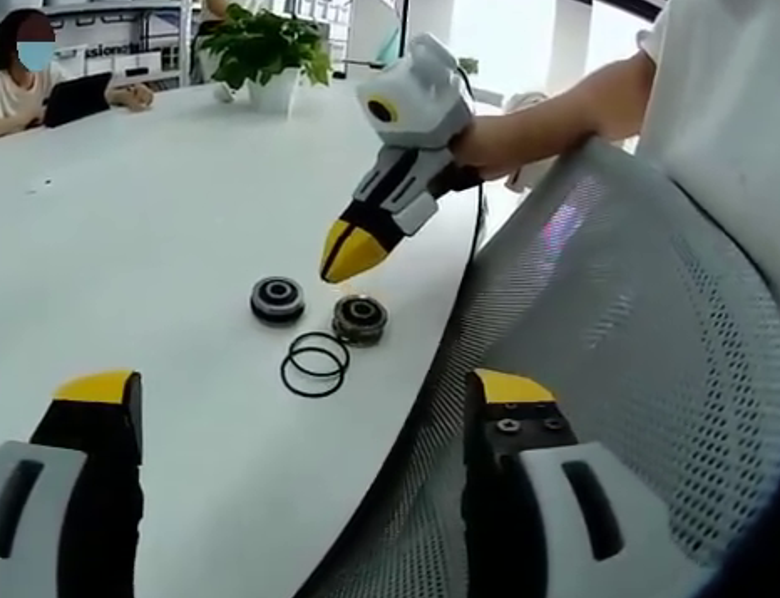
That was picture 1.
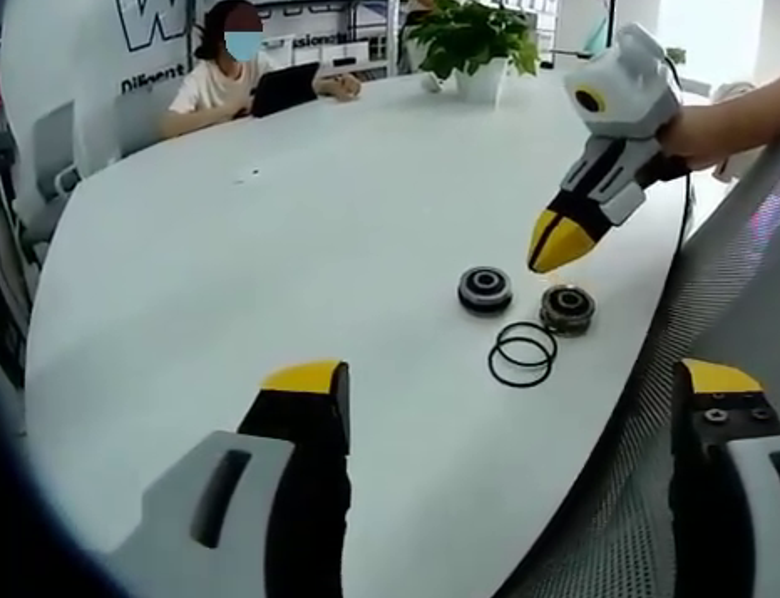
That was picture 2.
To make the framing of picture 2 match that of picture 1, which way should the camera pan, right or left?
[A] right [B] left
[A]
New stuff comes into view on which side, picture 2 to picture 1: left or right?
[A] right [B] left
[A]
